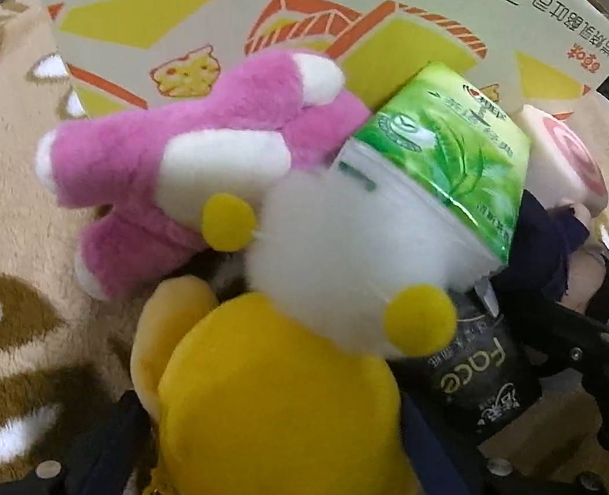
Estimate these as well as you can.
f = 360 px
quick q: the yellow plush seen at <278, 418> under 110mm from the cam? Write 1 for yes and 0 for no.
Answer: 1
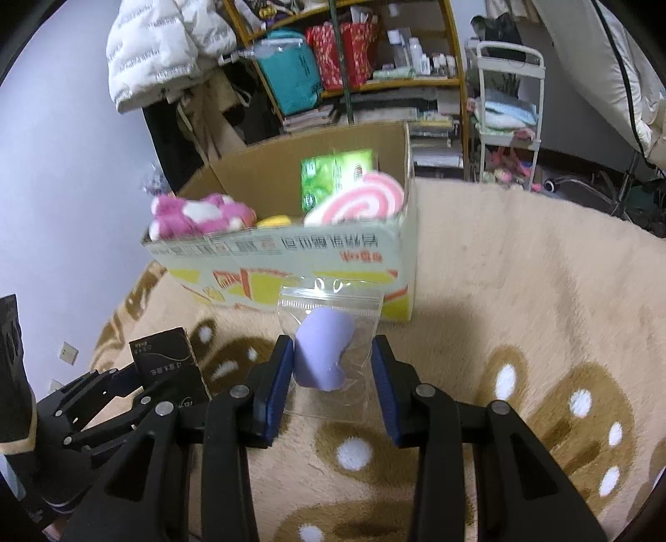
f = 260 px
quick q: the pink swirl cushion seen at <358, 200> under 70mm from the cam? Write 1 for yes and 0 for no.
Answer: 0
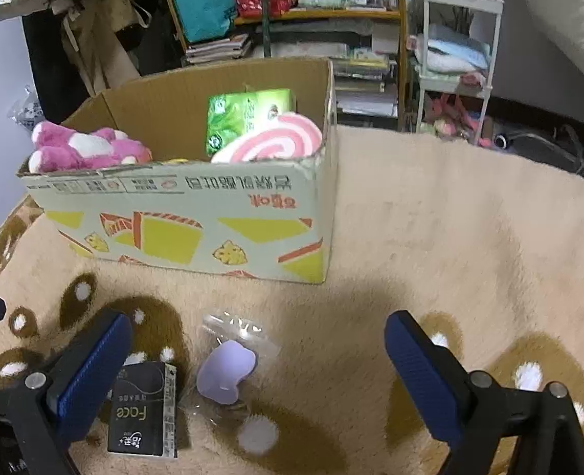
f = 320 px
quick q: the green tissue pack seen at <245, 117> under 500mm from the cam? Write 1 for yes and 0 for no.
Answer: 1
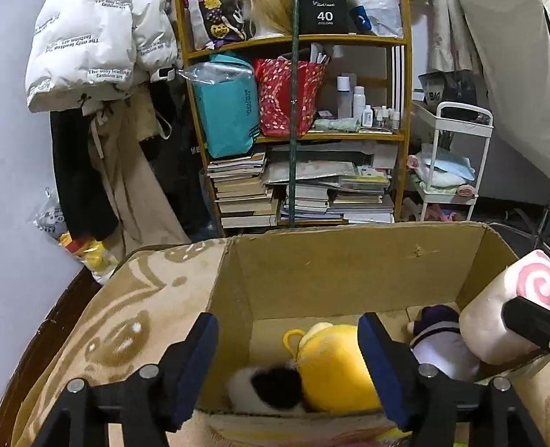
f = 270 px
quick q: the beige patterned blanket seen at <139, 326> under 400mm from the cam? Write 1 for yes and 0 for no.
Answer: 1
